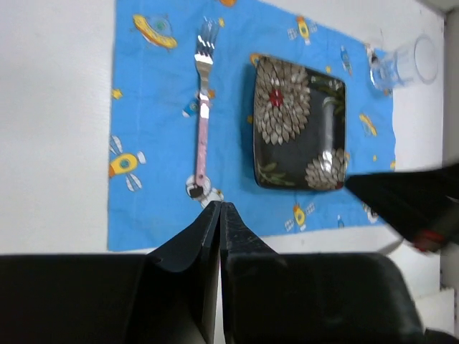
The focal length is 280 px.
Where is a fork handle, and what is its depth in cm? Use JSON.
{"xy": [203, 127], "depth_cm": 37.3}
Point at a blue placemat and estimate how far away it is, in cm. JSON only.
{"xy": [152, 206], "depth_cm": 34.3}
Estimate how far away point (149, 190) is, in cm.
34.1
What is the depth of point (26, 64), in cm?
28.1
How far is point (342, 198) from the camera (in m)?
0.511
